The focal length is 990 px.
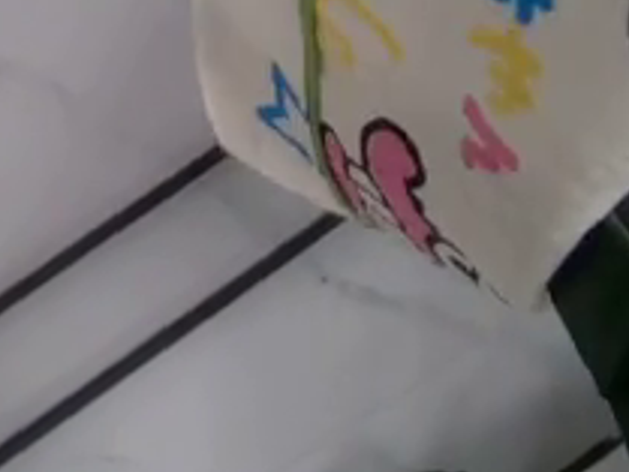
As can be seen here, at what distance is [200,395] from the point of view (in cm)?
107.7

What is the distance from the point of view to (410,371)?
1.104m

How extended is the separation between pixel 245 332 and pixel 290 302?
6.0 cm

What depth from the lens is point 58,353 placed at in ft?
3.559

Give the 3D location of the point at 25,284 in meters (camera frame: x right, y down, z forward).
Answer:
(-0.332, 0.058, 1.107)

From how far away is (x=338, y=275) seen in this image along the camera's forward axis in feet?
3.737

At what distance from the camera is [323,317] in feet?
3.673

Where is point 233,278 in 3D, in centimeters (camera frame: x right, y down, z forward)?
(-9.5, 4.8, 112.9)

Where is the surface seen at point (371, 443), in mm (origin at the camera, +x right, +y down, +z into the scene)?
(52, 214, 1073)

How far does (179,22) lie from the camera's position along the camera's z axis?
1.257 metres

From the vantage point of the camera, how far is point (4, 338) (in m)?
1.086

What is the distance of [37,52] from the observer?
122.6cm

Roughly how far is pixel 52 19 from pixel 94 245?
0.329 m

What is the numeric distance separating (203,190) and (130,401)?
0.263 m

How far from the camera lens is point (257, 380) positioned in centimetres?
108.8
